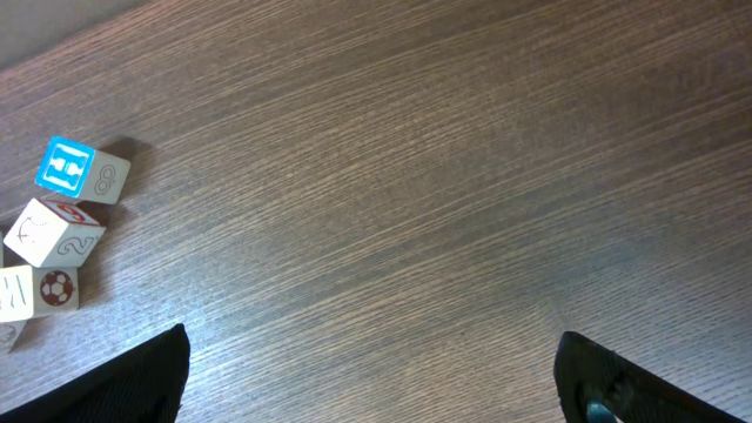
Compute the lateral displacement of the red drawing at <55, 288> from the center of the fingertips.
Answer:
188 millimeters to the left
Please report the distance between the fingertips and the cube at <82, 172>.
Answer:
213 millimeters
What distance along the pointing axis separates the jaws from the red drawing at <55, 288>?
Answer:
110 millimeters
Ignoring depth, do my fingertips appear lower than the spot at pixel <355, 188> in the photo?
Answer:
yes
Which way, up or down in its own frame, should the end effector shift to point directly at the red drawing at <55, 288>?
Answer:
down
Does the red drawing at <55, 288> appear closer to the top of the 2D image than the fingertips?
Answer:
yes
